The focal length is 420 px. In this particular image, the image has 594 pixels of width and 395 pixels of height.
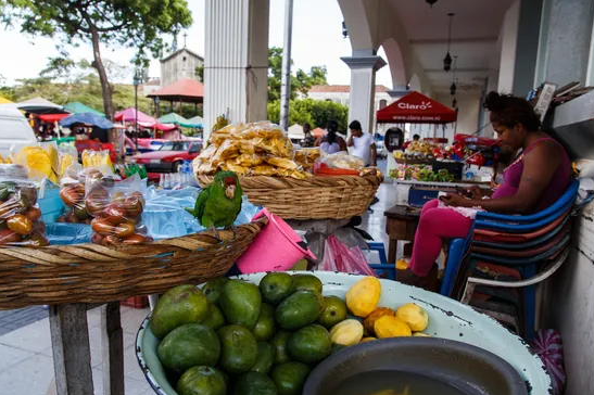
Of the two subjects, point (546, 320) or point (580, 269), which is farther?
point (546, 320)

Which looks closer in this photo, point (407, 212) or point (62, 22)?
point (407, 212)

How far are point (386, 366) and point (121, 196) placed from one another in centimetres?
76

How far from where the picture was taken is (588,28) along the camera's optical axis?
2.80m

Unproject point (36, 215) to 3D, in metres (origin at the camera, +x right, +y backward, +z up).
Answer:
(-0.60, -0.97, -0.04)

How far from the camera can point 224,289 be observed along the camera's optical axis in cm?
96

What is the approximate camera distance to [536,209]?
2.27m

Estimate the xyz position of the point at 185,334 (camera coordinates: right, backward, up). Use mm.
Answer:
(-210, -789, -258)

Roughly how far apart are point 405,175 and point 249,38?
271 cm

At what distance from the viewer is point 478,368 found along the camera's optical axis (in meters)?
0.80

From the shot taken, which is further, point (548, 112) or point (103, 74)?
point (103, 74)

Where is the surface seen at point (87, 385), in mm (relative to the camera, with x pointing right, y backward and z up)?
(-521, -1049, -468)

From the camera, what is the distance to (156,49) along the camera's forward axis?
18.2 metres

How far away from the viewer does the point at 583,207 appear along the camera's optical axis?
1.95 metres

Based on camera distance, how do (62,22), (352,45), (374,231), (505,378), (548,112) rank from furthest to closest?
(62,22), (352,45), (374,231), (548,112), (505,378)

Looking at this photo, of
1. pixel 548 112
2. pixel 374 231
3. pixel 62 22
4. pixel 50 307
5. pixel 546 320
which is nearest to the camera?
pixel 50 307

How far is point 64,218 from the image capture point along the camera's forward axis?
3.95ft

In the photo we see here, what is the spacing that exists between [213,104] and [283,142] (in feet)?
6.51

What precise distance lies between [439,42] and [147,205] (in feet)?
38.3

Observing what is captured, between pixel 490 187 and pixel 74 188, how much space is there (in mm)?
3730

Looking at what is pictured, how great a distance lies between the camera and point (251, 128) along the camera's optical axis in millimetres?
2057

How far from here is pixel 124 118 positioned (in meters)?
23.1

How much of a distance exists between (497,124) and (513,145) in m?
0.16
